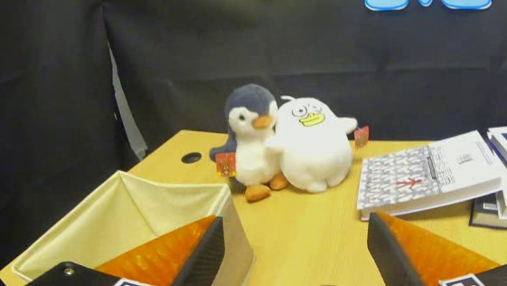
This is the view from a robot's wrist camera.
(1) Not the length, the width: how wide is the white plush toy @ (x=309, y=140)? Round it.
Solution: Around 16 cm
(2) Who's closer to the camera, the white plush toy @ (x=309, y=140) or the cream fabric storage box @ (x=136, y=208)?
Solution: The cream fabric storage box
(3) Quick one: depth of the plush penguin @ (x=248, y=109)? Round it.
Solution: Around 52 cm
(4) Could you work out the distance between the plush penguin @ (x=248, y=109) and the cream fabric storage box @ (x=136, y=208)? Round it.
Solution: Around 27 cm
